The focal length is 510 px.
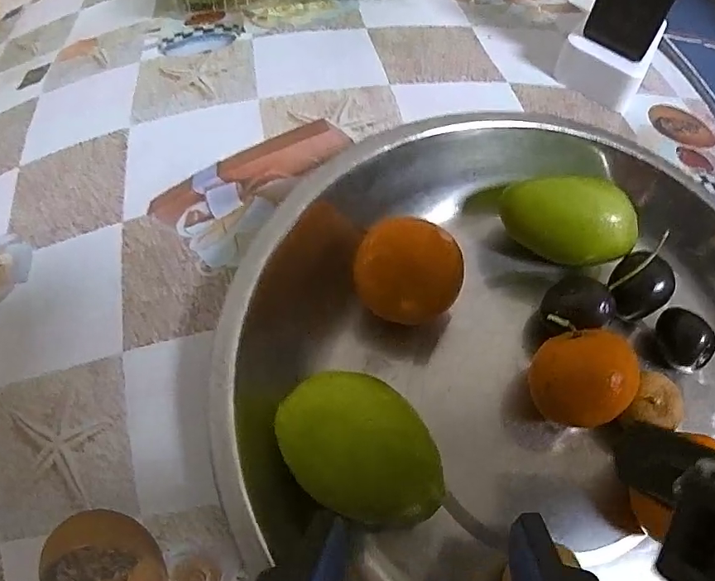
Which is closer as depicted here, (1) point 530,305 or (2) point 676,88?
(1) point 530,305

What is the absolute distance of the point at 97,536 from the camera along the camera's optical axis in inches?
5.64

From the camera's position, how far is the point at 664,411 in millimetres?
145

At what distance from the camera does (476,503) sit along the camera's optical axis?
15.2 centimetres

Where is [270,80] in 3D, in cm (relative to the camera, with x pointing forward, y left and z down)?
(25.0, 4.7, -11.1)

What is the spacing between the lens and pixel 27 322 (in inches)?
7.20

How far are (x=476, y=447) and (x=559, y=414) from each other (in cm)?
3.1

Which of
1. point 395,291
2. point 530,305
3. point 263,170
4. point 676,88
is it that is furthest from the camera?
point 676,88

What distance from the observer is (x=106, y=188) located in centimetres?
21.4

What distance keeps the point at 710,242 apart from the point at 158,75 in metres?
0.29

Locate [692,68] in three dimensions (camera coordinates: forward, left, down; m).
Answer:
(0.305, -0.244, -0.188)

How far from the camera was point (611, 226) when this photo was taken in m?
0.17

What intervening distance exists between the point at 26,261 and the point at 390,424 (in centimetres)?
18.1

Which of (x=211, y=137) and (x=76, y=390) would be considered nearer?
(x=76, y=390)

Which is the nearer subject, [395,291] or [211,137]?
[395,291]

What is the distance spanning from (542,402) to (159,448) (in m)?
0.13

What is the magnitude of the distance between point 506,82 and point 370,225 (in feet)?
0.46

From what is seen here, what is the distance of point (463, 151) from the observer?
197 millimetres

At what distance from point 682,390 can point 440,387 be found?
0.336 ft

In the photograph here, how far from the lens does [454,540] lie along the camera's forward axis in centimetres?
14.6

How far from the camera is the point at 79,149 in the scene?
22.7cm

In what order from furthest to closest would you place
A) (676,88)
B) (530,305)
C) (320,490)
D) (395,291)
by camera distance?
(676,88)
(530,305)
(395,291)
(320,490)

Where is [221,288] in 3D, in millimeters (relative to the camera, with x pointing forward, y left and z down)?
(190, 52, -2)
